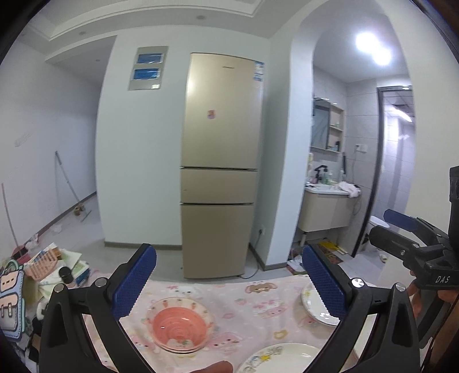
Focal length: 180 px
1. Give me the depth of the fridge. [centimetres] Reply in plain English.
That's 111.0 cm.
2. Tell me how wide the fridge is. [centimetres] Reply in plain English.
Roughly 52.4 cm.
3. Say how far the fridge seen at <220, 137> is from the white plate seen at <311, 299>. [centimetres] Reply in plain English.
About 101.8 cm.
